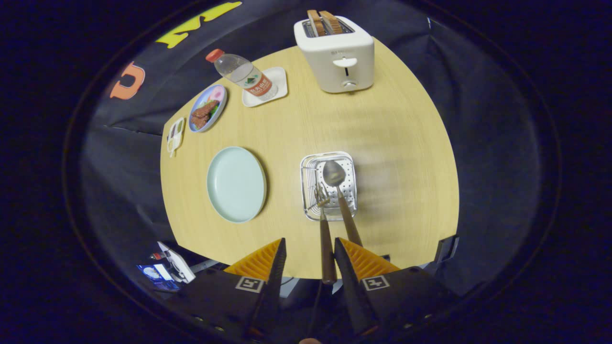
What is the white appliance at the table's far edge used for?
Toasting bread

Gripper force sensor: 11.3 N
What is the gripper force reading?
11.3 N

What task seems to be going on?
The gripper seems to be placing utensils into, or taking them from, a small metal basket.

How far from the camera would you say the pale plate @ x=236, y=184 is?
35.3 cm

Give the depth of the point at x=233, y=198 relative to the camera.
35.4 cm

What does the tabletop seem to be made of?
The tabletop seems to be made of light-coloured wood.

